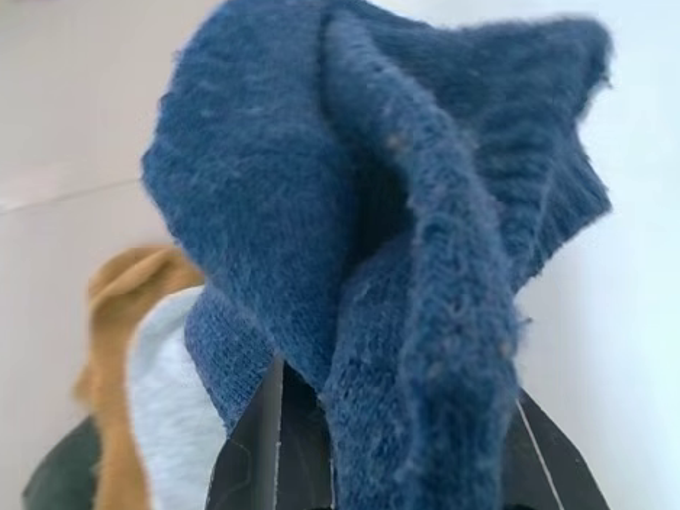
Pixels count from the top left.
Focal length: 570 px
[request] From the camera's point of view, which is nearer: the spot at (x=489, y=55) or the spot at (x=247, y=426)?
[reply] spot at (x=247, y=426)
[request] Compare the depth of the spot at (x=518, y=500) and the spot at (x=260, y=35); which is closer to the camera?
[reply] spot at (x=518, y=500)
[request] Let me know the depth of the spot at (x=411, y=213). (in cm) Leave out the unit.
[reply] 7.0
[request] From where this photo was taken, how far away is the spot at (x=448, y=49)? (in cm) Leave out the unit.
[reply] 9.0
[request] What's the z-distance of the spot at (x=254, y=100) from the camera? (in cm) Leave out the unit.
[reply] 7.9
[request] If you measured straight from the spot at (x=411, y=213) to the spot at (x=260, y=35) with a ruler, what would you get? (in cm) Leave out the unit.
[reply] 3.6
